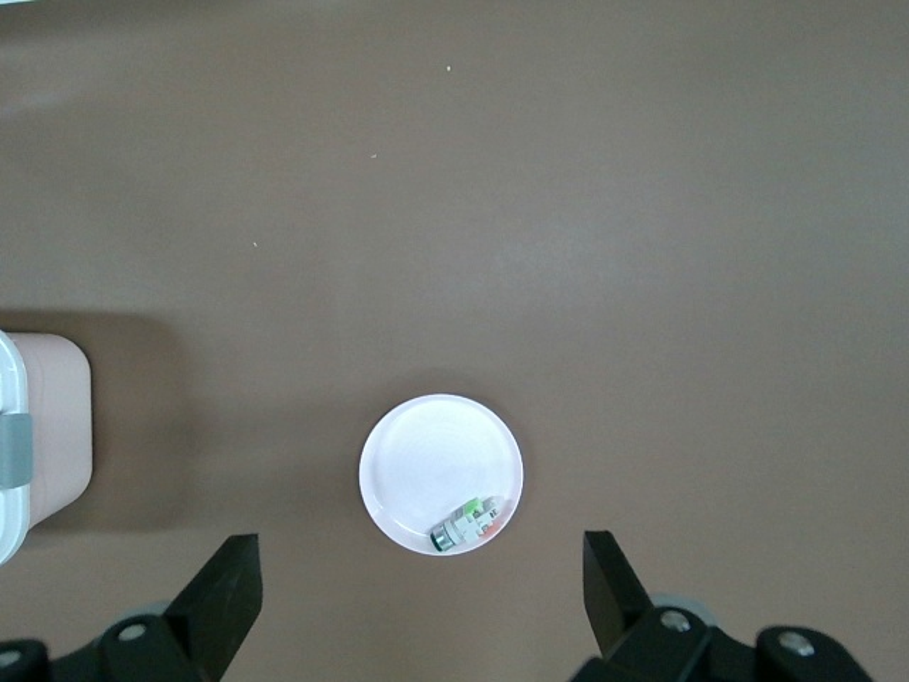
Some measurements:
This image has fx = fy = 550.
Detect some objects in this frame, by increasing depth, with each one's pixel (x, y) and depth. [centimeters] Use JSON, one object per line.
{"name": "white plastic container", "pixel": [46, 439], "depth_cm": 52.8}
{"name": "white round plate", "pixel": [429, 455], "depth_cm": 63.1}

